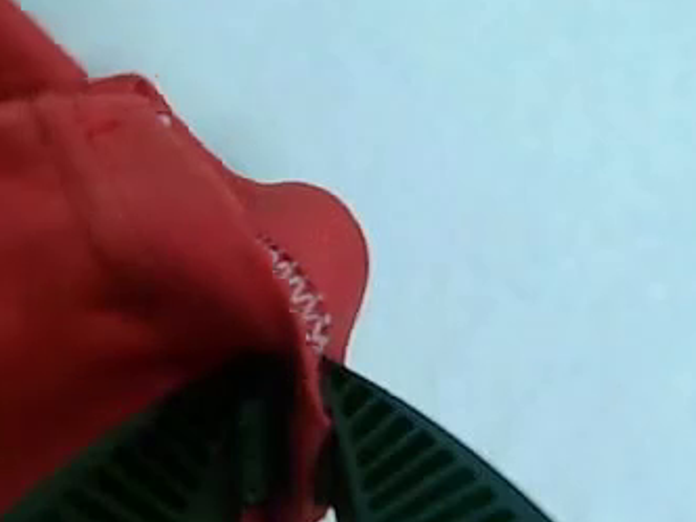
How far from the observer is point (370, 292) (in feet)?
0.552

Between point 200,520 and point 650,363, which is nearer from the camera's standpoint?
point 200,520

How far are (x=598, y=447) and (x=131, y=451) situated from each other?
86 millimetres

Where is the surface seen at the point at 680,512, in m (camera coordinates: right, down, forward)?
(0.055, 0.042, 0.158)

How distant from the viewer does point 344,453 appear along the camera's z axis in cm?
11.1

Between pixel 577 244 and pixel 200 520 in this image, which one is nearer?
pixel 200 520

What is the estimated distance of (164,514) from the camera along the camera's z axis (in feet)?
0.319

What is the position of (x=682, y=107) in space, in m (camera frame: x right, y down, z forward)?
(0.060, -0.027, 0.170)

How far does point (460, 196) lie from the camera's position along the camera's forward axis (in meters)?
0.170

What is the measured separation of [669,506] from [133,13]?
13.2 centimetres

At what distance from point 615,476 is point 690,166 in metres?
0.056

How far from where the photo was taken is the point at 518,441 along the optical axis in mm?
162

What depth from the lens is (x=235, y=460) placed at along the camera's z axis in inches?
4.62

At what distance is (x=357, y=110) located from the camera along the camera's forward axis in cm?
17.5

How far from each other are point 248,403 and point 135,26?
92mm

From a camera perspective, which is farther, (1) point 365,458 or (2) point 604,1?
(2) point 604,1

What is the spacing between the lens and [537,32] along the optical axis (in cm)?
17.4

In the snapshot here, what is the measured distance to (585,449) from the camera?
0.161 metres

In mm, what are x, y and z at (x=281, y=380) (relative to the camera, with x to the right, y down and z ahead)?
(-9, 16, 129)

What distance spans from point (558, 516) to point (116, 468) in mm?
84
